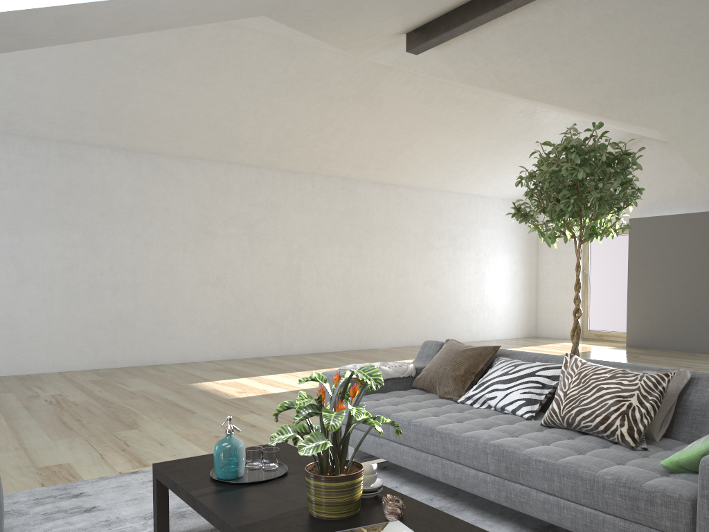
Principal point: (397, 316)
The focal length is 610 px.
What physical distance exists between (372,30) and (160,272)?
4366mm

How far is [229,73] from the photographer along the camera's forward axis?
686 cm

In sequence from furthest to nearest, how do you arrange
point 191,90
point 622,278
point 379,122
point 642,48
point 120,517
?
point 622,278
point 379,122
point 191,90
point 642,48
point 120,517

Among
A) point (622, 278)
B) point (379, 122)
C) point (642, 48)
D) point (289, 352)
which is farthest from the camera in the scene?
point (622, 278)

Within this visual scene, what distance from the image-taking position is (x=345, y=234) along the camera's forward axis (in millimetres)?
9861

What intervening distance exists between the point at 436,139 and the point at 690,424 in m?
7.38

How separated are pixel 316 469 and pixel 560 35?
5204mm

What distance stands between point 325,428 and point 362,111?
6924mm

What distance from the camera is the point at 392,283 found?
10.5 m

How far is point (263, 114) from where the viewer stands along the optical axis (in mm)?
7732

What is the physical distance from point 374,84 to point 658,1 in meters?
3.57

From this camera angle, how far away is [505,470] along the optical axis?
2546 millimetres

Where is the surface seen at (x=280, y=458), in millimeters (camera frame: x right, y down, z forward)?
(-497, 603, 2626)

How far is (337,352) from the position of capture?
31.7 feet

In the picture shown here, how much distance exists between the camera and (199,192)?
8.40m

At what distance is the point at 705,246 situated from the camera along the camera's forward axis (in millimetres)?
9701

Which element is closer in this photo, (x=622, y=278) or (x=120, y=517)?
(x=120, y=517)

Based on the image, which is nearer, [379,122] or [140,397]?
[140,397]

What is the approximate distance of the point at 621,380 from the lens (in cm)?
264

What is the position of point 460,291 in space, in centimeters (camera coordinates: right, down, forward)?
(119, -48, 1147)

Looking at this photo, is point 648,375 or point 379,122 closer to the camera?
point 648,375

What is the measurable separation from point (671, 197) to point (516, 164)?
2.66 meters

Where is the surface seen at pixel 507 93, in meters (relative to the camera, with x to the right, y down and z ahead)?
(1.25, -2.51, 6.93)
